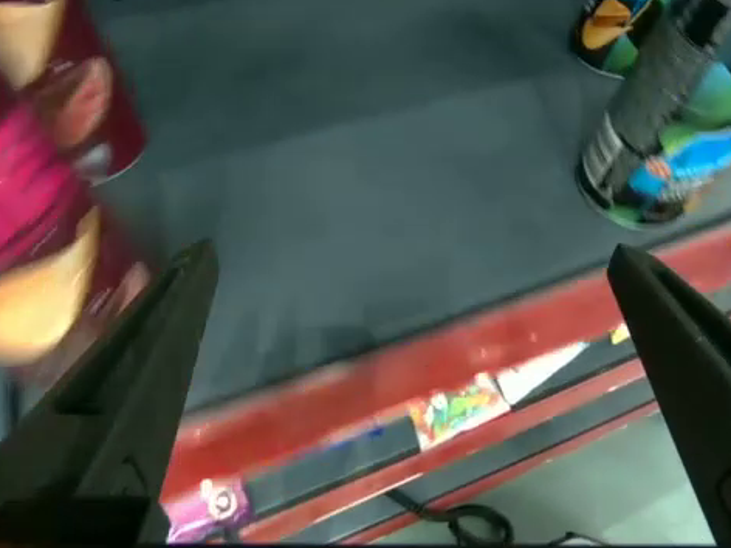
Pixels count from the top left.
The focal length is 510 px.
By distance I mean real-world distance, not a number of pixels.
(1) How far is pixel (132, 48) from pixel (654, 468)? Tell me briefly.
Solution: roughly 49.7 inches
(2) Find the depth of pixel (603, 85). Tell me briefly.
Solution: That's 13.2 inches.
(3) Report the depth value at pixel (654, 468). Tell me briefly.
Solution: That's 43.8 inches.
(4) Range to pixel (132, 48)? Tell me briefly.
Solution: 13.6 inches.
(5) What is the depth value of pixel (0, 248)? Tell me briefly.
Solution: Approximately 5.4 inches.
